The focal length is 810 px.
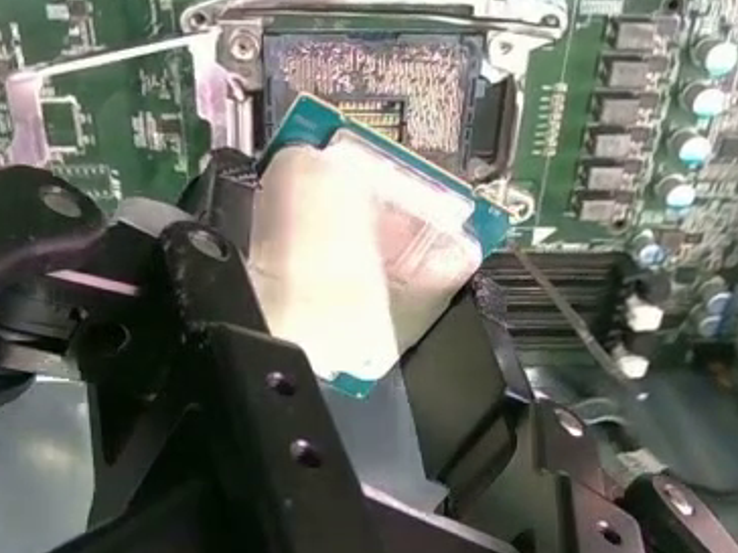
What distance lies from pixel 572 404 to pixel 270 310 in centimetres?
15.7

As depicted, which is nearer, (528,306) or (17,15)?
(17,15)

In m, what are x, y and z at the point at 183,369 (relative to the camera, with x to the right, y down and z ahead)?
(-0.021, 0.011, 0.091)

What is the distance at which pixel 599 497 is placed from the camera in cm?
10.2

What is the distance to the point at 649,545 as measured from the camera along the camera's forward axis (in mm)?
111

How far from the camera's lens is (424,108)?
0.228 meters

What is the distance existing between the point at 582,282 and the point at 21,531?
0.614 ft

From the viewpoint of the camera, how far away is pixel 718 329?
0.921ft

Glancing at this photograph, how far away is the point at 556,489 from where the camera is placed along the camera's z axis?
10.1cm

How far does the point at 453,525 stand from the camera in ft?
0.304

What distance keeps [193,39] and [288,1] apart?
0.089 feet

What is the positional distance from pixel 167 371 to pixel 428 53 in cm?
14.8

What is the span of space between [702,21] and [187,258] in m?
0.176

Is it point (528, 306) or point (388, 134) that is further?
point (528, 306)

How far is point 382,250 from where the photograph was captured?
14.3 cm

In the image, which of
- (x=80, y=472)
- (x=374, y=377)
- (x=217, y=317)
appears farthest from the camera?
(x=80, y=472)

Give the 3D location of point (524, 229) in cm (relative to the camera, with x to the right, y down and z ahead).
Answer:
(4.8, -1.4, 25.7)

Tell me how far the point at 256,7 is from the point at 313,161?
0.096 metres

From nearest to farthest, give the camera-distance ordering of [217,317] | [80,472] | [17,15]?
[217,317], [17,15], [80,472]

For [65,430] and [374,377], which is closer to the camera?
[374,377]

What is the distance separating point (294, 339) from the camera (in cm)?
15.0

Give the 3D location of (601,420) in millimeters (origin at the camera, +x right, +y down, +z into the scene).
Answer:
(75, 47, 269)

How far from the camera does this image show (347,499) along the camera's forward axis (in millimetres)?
74
